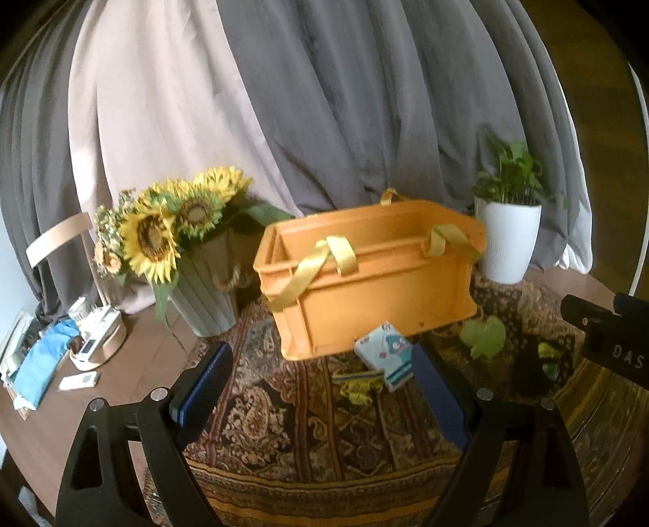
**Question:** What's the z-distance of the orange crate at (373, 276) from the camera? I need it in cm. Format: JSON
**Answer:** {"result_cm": 27.7}

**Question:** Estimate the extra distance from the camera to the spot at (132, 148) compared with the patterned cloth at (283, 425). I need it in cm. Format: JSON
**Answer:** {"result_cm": 11.3}

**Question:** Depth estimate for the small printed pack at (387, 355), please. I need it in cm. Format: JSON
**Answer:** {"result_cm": 26.3}

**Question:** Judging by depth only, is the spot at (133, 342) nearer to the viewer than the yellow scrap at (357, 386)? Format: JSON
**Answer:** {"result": false}

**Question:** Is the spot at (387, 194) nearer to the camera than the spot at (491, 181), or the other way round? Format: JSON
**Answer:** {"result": "spot at (491, 181)"}

